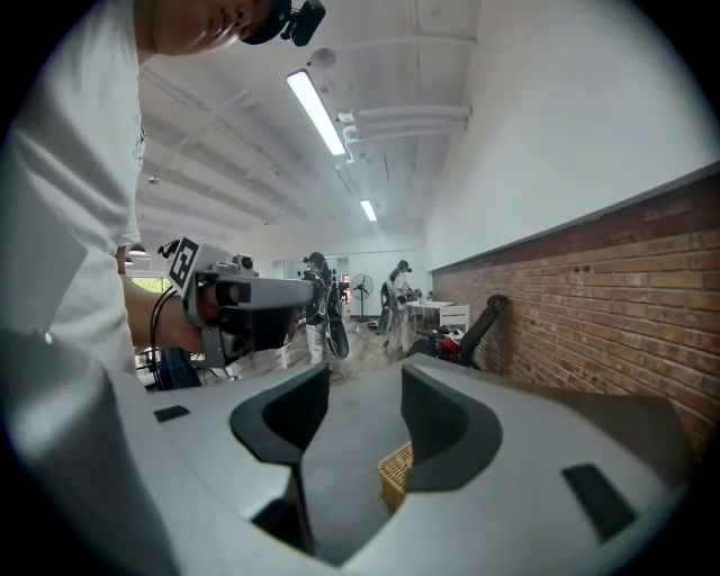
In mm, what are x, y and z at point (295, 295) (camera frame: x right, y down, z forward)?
(-67, 12, 157)

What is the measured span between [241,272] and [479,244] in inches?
75.06

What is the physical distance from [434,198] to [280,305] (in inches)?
152.41

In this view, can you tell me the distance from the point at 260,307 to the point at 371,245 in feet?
17.37

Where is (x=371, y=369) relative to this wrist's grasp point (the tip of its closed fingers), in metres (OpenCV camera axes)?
(0.102, 1.115, 2.035)

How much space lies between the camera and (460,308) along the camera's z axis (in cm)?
192.7

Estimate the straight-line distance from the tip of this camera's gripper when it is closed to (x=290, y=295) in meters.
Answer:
0.09

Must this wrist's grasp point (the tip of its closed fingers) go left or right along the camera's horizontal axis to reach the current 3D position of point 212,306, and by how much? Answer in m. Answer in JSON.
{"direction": "left", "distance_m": 0.160}

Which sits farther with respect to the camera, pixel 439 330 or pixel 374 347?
pixel 374 347

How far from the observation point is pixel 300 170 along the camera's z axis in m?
2.92

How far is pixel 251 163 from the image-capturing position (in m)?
2.52

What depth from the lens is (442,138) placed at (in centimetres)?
178.3

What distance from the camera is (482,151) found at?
1110mm

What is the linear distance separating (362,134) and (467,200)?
1380mm

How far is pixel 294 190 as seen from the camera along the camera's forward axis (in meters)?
3.76

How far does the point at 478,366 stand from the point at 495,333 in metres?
0.64

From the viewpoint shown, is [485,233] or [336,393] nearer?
[336,393]

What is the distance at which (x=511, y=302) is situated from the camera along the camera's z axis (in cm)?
119.6

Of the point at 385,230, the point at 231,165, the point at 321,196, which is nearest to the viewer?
the point at 231,165

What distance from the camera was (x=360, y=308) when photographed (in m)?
5.42

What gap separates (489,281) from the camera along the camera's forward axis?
1.58m

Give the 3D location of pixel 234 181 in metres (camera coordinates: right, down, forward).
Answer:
(-2.713, -2.117, 2.707)

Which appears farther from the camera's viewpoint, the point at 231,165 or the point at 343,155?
the point at 231,165

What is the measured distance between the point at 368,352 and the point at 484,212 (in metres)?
2.56

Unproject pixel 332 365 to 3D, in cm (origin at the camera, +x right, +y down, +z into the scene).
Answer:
(-47.5, 120.7, 232.8)

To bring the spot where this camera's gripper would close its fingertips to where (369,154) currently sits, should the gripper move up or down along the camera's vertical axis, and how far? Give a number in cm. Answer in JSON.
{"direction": "up", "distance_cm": 182.1}

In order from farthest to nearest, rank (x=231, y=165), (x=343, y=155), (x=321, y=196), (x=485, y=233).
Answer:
(x=321, y=196) > (x=231, y=165) > (x=343, y=155) > (x=485, y=233)
